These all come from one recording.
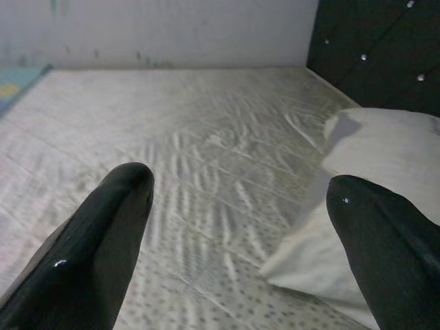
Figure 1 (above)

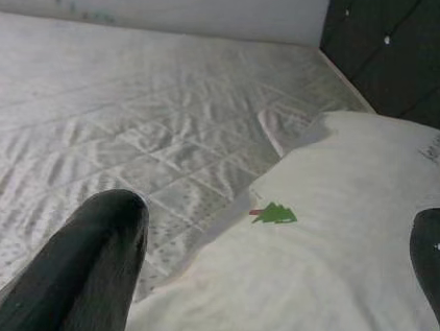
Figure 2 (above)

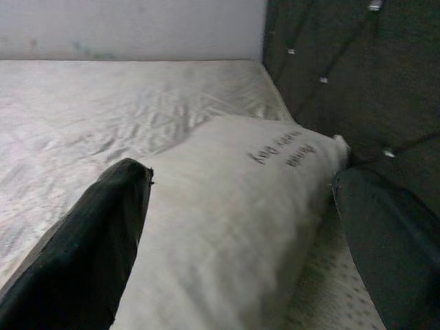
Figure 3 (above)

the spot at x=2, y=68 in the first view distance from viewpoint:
1175 mm
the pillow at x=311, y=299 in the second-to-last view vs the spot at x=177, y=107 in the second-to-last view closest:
the pillow at x=311, y=299 in the second-to-last view
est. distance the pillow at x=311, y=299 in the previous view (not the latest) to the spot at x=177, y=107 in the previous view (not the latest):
665 mm
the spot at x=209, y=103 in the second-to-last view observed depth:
999 mm
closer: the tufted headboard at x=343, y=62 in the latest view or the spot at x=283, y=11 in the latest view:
the tufted headboard at x=343, y=62 in the latest view
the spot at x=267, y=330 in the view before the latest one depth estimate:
367 mm
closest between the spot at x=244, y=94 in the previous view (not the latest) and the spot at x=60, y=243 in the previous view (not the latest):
the spot at x=60, y=243 in the previous view (not the latest)
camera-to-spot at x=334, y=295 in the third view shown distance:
443 mm
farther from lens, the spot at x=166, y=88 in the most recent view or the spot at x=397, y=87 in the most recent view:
the spot at x=166, y=88 in the most recent view
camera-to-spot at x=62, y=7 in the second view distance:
1353 mm
